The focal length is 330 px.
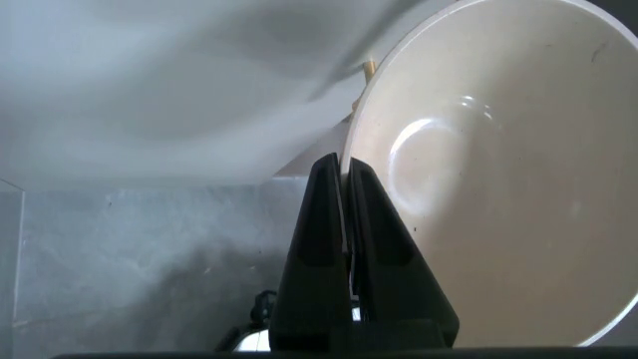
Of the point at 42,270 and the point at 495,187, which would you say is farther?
the point at 42,270

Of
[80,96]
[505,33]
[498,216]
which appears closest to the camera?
[505,33]

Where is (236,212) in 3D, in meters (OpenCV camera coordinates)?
(-0.188, 0.066, 0.749)

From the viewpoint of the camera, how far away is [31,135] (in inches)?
11.94

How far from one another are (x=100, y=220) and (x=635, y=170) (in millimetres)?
752

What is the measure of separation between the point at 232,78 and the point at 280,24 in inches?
2.79

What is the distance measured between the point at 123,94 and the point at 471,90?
0.798 ft

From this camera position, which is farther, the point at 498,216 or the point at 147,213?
the point at 147,213

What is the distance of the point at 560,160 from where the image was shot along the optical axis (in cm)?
15.5

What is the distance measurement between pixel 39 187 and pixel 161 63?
47.5 cm

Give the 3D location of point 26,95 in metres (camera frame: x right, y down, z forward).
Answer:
(-0.212, -0.065, 0.233)

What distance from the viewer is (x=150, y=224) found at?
0.668 m

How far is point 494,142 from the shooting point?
0.167 metres

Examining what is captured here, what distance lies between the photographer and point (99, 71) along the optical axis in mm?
214

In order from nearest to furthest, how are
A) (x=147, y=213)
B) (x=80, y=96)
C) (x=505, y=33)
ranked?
(x=505, y=33) → (x=80, y=96) → (x=147, y=213)

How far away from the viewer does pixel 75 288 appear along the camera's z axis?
60.2 centimetres

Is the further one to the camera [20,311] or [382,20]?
[20,311]

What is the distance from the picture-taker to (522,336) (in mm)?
141

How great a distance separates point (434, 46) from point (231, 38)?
0.407ft

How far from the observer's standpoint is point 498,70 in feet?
0.490

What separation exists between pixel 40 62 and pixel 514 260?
0.963 ft

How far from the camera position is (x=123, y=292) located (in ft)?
2.083

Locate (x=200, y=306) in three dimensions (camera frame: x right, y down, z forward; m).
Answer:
(-0.252, 0.262, 0.692)
